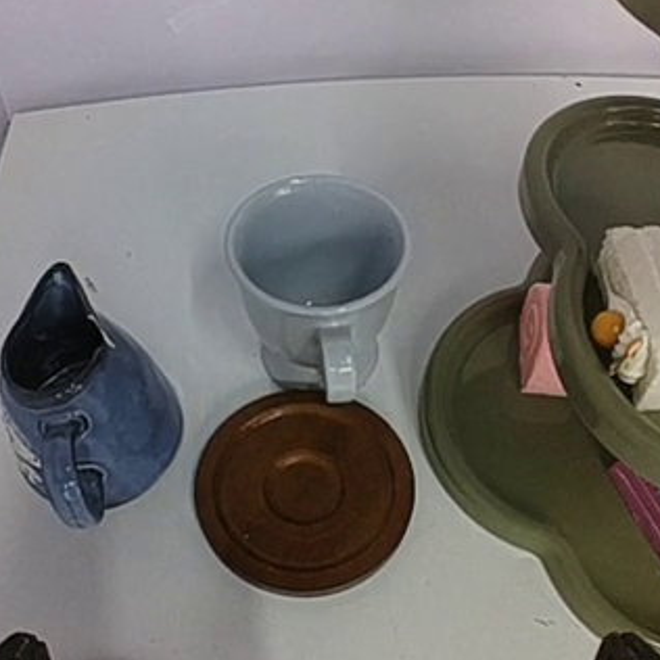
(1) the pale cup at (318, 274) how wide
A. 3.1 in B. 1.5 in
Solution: A
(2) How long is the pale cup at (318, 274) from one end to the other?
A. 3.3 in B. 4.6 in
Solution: B
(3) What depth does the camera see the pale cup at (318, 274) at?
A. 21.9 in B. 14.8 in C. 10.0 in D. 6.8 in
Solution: B
